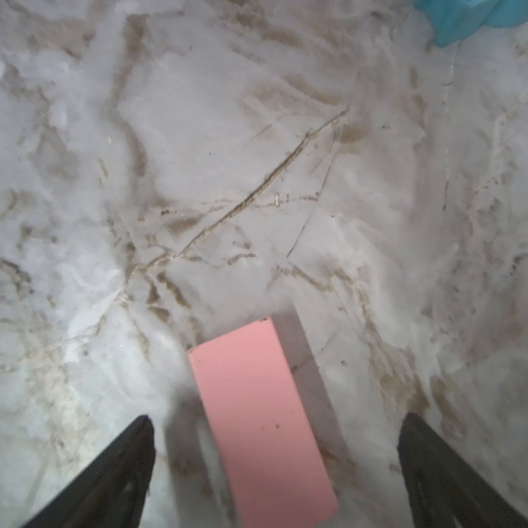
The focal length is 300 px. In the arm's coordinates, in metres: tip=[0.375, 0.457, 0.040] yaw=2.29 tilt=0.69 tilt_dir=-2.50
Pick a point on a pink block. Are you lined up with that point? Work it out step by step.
Pink block: at (280, 482)
Going straight down, the gripper lands at: (274, 430)
Gap right in the image: about 0.002 m
Gap up in the image: about -0.014 m
Image right, in the arm's axes = (cos(yaw), sin(yaw)) = (cos(2.29), sin(2.29)) = (-0.659, 0.752)
Image up, in the arm's axes = (-sin(yaw), cos(yaw)) = (-0.752, -0.659)
Move = gap right * image right + gap up * image up = 0.002 * (-0.659, 0.752) + (-0.014) * (-0.752, -0.659) = (0.009, 0.011) m
Target = tip + move = (0.375, 0.457) + (0.009, 0.011) = (0.384, 0.468) m
Distance to move = sqrt(0.009^2 + 0.011^2) = 0.014 m
Lined up (within 0.02 m)? 0.014 < 0.02, so yes
